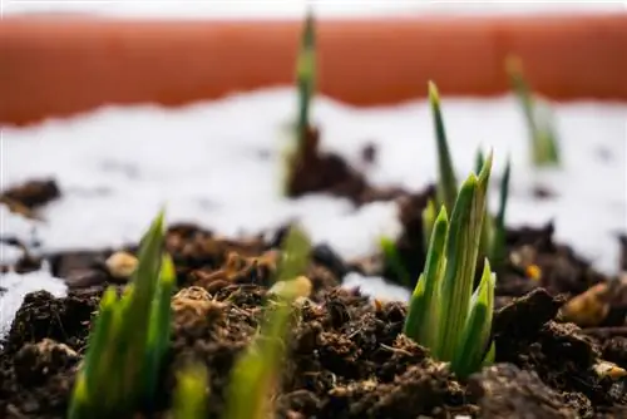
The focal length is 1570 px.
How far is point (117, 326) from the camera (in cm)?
40.6
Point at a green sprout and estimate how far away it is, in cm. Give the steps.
Pixel: (454, 282)
Edge pixels: (452, 368), (489, 154)
Span in the image = sqrt((489 - 452)^2 + (368 - 154)^2) = 217 px
True span ≈ 6.3 cm
Depth = focal length * true span / span in the image = 1570 * 6.3 / 217 = 45.6 cm
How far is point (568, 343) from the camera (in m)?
0.482
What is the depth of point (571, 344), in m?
0.482
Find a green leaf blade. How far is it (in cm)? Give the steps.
Pixel: (462, 260)
Edge pixels: (444, 360), (489, 154)
Span in the image = sqrt((489 - 444)^2 + (360 - 154)^2) = 211 px
True span ≈ 6.0 cm
Depth = focal length * true span / span in the image = 1570 * 6.0 / 211 = 44.6 cm
